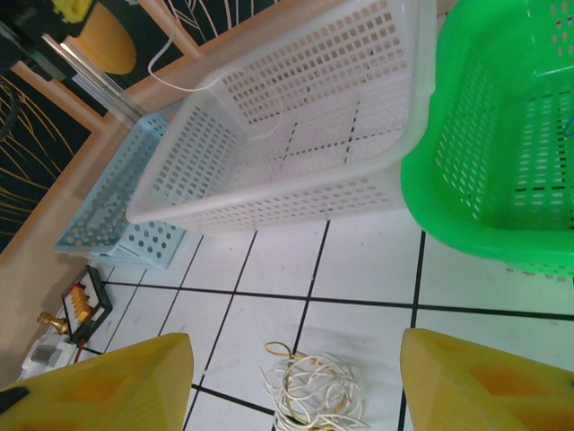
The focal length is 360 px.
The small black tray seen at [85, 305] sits 53 centimetres from the camera.
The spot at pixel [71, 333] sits 51 centimetres from the camera.
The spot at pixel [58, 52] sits 25 centimetres from the camera.
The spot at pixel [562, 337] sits 21 centimetres from the camera.
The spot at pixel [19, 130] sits 65 centimetres from the camera.
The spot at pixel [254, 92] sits 51 centimetres from the camera.
